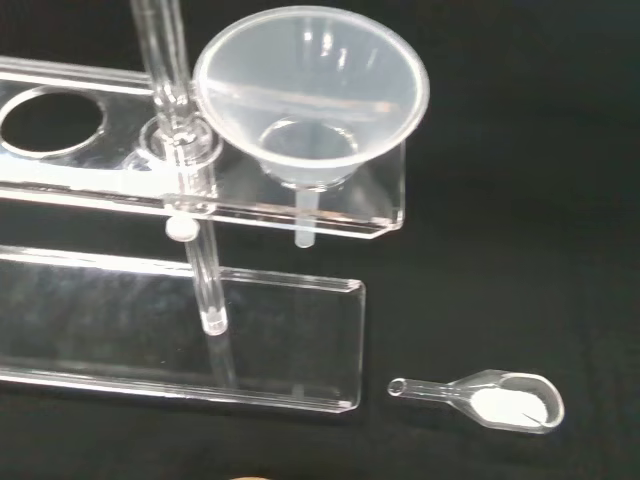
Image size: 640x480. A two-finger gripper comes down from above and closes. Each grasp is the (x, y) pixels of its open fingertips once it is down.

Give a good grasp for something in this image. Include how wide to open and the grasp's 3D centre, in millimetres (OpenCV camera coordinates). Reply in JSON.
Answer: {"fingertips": [[500, 425], [511, 363]], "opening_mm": 44, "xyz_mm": [116, 97, 391]}

